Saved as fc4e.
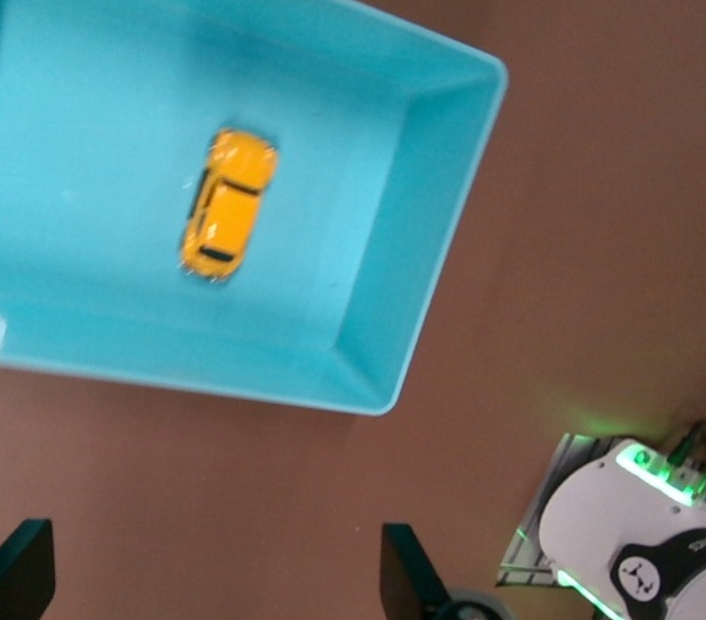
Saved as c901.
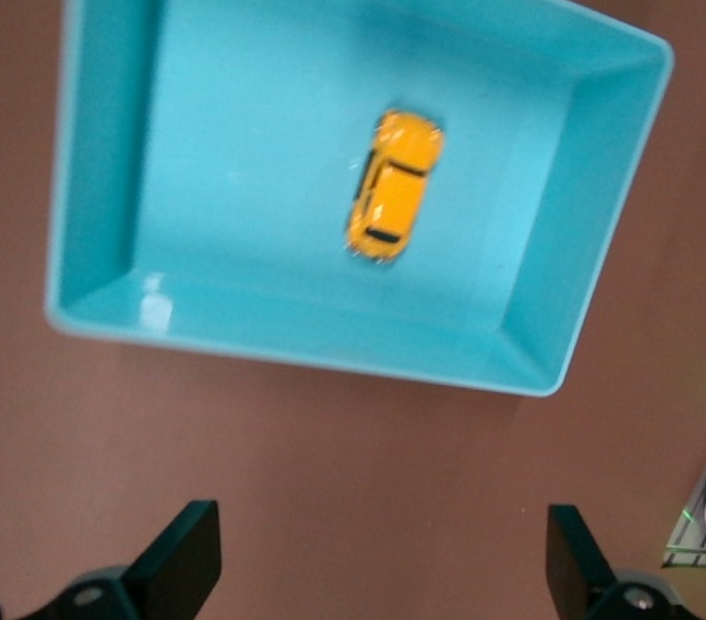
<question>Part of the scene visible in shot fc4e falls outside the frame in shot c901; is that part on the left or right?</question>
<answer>right</answer>
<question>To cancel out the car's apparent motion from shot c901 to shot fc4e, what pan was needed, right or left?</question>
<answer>left</answer>
